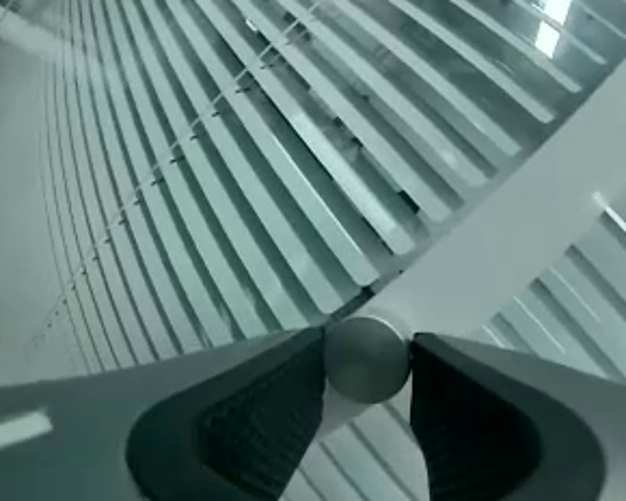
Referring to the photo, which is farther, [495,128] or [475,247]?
[495,128]

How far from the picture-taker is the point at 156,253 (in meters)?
0.222

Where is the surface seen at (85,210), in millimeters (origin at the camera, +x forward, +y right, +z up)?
(269, -203, 28)

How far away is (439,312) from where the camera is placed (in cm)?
11.3

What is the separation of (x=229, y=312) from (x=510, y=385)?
159 mm

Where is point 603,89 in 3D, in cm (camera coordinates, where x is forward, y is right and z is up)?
(8.3, 10.9, 5.7)

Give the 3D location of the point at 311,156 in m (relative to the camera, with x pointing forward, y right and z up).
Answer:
(0.176, -0.001, 0.052)

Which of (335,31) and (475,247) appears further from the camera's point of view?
(335,31)

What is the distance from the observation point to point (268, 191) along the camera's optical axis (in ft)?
0.608

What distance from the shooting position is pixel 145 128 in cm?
23.7

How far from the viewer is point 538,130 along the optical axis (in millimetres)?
120

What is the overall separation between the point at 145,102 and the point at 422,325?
0.263 metres

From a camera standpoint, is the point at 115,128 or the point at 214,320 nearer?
the point at 214,320

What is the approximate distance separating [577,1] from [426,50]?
0.093 metres

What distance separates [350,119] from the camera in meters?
0.164

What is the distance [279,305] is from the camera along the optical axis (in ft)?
0.588

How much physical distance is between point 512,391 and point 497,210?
66mm

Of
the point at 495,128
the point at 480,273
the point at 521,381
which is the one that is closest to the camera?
the point at 521,381

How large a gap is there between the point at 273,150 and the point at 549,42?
0.540 ft

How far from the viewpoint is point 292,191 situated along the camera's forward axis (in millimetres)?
177

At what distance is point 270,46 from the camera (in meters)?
0.190

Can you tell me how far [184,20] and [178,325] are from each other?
0.788 ft

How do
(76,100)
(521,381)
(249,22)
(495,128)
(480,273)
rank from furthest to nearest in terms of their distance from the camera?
(76,100) > (249,22) > (495,128) > (480,273) > (521,381)
